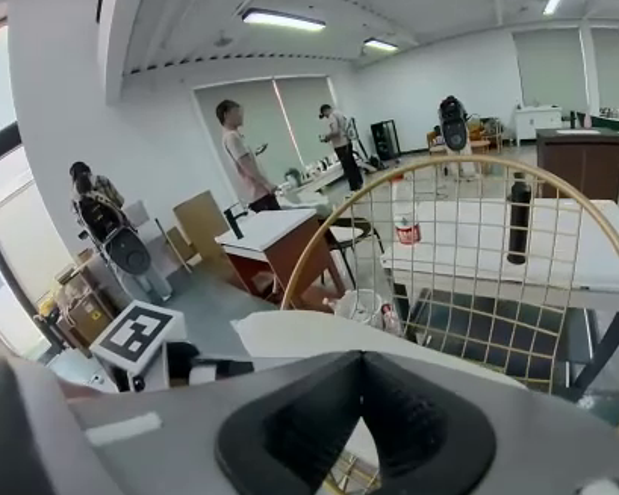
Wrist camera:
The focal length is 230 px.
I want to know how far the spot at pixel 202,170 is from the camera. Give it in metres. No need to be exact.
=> Roughly 3.34 m
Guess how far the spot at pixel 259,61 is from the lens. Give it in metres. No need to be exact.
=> Roughly 3.60 m
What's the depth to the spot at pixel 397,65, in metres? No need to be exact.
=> Roughly 4.34 m
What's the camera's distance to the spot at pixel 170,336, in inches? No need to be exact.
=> Roughly 7 in
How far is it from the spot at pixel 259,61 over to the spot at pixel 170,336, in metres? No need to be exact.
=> Roughly 4.97 m
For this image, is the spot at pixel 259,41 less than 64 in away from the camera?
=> No
